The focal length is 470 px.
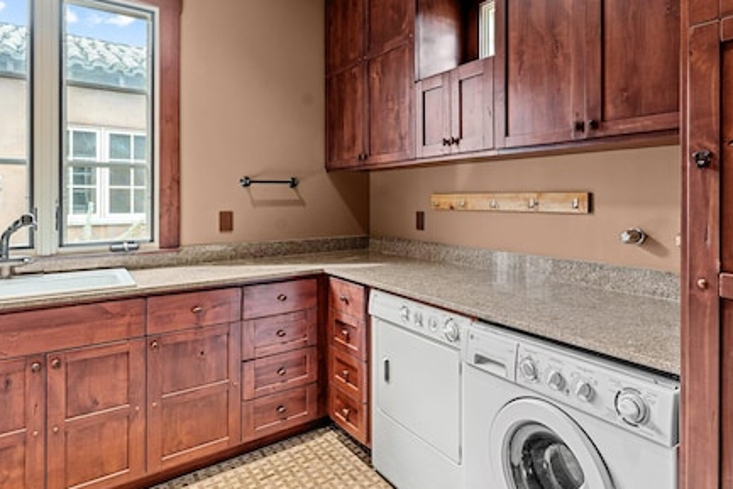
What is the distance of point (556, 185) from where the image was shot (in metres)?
2.06

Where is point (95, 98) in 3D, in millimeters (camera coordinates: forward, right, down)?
(2573, -1366, -757)

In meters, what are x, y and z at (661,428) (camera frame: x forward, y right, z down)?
(1.03, 0.67, 0.42)

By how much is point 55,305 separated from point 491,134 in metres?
1.80

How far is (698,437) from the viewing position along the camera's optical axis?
955 mm

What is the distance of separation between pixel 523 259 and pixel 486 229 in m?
0.31

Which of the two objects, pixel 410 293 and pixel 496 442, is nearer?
pixel 496 442

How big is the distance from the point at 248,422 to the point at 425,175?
1.63 m

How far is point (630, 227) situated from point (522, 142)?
0.55 m

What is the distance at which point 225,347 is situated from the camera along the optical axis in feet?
7.70

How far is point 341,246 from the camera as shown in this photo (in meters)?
3.28

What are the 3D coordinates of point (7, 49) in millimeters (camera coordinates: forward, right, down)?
(2371, -1648, -918)

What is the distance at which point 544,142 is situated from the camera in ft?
5.44

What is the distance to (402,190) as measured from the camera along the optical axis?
3.08 metres

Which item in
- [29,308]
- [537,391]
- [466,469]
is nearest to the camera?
[537,391]

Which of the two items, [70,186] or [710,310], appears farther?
[70,186]

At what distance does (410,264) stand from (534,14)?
144cm

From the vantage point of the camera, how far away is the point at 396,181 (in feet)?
10.3

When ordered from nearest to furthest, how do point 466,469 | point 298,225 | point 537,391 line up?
point 537,391 < point 466,469 < point 298,225

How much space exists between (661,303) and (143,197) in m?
2.56

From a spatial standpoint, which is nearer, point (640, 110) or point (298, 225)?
point (640, 110)

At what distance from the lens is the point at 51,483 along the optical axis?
2.03m

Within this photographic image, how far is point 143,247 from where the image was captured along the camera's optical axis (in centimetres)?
270
